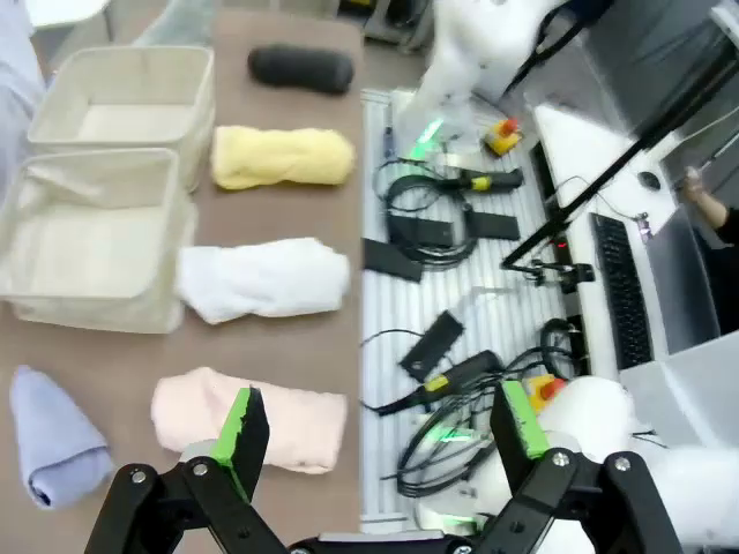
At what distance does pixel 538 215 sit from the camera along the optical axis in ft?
3.294

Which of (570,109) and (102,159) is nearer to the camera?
(102,159)

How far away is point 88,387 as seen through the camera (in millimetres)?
479

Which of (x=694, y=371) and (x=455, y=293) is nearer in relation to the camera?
(x=694, y=371)

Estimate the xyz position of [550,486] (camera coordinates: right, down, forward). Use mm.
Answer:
(42, 47, 83)

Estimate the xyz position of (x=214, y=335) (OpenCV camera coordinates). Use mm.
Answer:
(-215, 75, 559)

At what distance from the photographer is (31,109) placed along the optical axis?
53.8 cm

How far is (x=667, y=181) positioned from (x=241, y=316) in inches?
55.33

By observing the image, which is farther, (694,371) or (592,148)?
(592,148)

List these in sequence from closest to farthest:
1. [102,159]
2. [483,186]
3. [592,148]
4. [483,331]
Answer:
[102,159], [483,331], [483,186], [592,148]

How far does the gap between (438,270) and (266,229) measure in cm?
38.6

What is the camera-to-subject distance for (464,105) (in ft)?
2.914

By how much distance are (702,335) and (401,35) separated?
2258mm

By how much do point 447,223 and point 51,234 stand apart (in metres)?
0.778

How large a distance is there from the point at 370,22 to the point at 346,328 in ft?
6.973

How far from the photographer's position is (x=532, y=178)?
1.051m

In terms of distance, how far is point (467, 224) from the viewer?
3.023 feet

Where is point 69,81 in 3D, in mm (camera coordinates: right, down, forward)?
(-522, -352, 540)

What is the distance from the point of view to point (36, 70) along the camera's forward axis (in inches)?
20.32

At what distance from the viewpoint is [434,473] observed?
63.8 centimetres

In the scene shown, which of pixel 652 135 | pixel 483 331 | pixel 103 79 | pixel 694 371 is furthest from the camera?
pixel 483 331

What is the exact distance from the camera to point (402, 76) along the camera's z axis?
2.168 meters

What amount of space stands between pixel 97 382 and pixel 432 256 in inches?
25.90
